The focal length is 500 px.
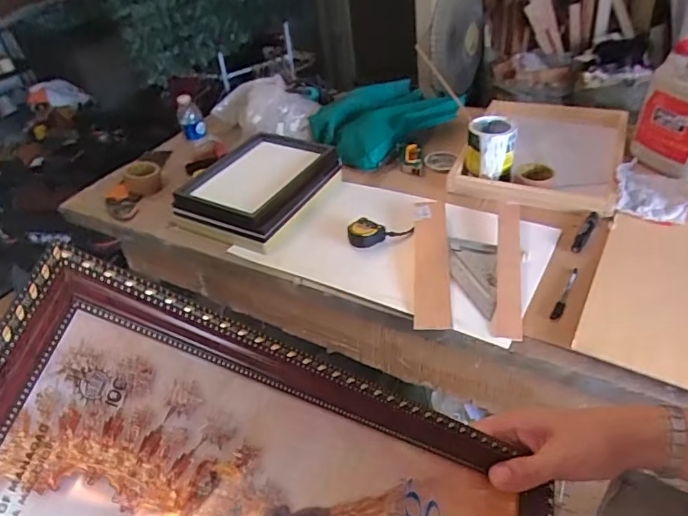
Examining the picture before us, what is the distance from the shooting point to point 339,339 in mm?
1067

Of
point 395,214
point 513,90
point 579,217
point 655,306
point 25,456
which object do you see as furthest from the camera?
point 513,90

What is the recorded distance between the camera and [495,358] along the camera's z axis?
2.760ft

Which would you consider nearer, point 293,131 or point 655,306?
point 655,306

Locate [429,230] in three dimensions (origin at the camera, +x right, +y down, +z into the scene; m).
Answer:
(0.187, -0.060, 1.103)

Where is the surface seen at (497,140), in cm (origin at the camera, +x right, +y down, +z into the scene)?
(34.4, -26.3, 112.9)

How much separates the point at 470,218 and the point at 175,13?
5.147ft

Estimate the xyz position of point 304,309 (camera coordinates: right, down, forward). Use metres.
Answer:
(-0.083, 0.109, 1.068)

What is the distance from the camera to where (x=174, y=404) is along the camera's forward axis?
0.901 ft

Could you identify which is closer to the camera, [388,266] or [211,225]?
[388,266]

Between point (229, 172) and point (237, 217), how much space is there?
29.0cm

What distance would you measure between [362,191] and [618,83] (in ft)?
3.995

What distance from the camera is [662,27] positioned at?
2.254 m

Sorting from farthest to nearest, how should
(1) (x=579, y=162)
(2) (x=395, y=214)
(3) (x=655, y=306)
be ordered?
1. (1) (x=579, y=162)
2. (2) (x=395, y=214)
3. (3) (x=655, y=306)

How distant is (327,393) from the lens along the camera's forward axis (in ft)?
1.041

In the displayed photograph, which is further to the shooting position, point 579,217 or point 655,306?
point 579,217

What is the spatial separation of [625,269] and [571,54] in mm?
1601

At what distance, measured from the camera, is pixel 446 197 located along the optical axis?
1178mm

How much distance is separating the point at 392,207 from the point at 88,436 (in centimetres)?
102.2

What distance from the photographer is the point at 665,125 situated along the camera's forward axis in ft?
3.733

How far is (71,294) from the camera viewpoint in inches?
10.15

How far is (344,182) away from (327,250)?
0.994 feet

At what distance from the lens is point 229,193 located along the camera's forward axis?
1.382 m
